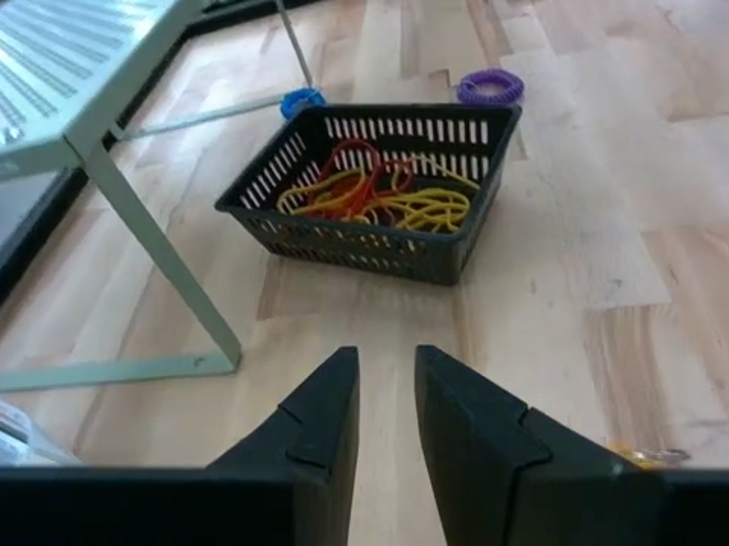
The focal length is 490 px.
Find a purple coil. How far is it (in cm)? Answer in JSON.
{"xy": [495, 76], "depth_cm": 39.8}
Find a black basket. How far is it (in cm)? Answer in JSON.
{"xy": [454, 134], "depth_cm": 30.0}
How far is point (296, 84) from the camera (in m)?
0.51
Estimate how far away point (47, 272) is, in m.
0.40
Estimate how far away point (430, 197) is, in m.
0.31
